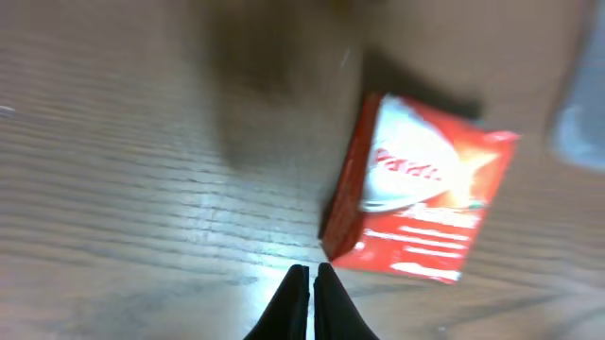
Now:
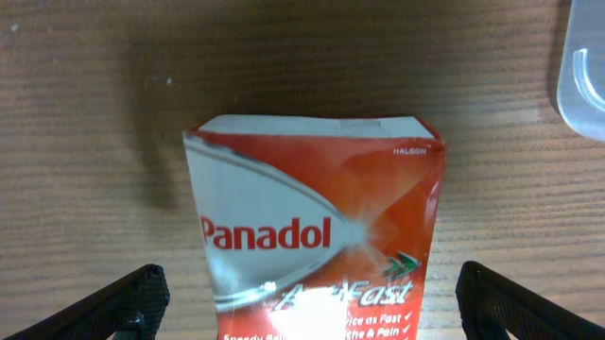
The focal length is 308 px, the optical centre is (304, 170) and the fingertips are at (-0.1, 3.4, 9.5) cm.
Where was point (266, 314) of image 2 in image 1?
[395, 217]
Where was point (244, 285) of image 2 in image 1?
[389, 196]
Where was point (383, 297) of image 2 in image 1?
[462, 221]
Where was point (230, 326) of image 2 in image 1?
[371, 222]
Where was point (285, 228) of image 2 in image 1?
[425, 165]
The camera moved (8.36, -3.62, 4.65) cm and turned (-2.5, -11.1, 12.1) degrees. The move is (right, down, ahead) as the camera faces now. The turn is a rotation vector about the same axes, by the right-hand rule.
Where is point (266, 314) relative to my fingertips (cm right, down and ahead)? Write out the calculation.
Same point in image 1: (395, 217)
Lens distortion: small
Corrected for the turn = (395, 217) rotated by (2.5, 11.1, -12.1) degrees = (471, 178)
Disparity in x = 471 - 266 = 205 px
Pixels from centre = 471 - 304 = 167 px
Depth = (focal length * move right - pixels from centre * move ahead) / disparity = (308 * 8.36 - 167 * 4.65) / 205 = (2574.88 - 776.55) / 205 = 1798.33 / 205 = 8.8 cm
Right of the camera = (x - centre x) * depth / focal length = (266 - 304) * 8.8 / 308 = -1.1 cm
Down from the camera = (y - centre y) * depth / focal length = (314 - 170) * 8.8 / 308 = 4.1 cm
Offset = (right, down, depth) - fingertips = (-1.1, 4.1, 8.8) - (-0.1, 3.4, 9.5) = (-1.0, 0.7, -0.7) cm
Between the fingers? yes
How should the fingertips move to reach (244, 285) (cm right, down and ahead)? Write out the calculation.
Same point in image 1: (389, 196)
Lens distortion: small
Corrected for the turn = (389, 196) rotated by (2.5, 11.1, -12.1) degrees = (460, 158)
Disparity in x = 460 - 244 = 216 px
Pixels from centre = 460 - 304 = 156 px
Depth = (focal length * move right - pixels from centre * move ahead) / disparity = (308 * 8.36 - 156 * 4.65) / 216 = (2574.88 - 725.4) / 216 = 1849.48 / 216 = 8.6 cm
Right of the camera = (x - centre x) * depth / focal length = (244 - 304) * 8.6 / 308 = -1.7 cm
Down from the camera = (y - centre y) * depth / focal length = (285 - 170) * 8.6 / 308 = 3.2 cm
Offset = (right, down, depth) - fingertips = (-1.7, 3.2, 8.6) - (-0.1, 3.4, 9.5) = (-1.6, -0.2, -0.9) cm
Between the fingers? yes
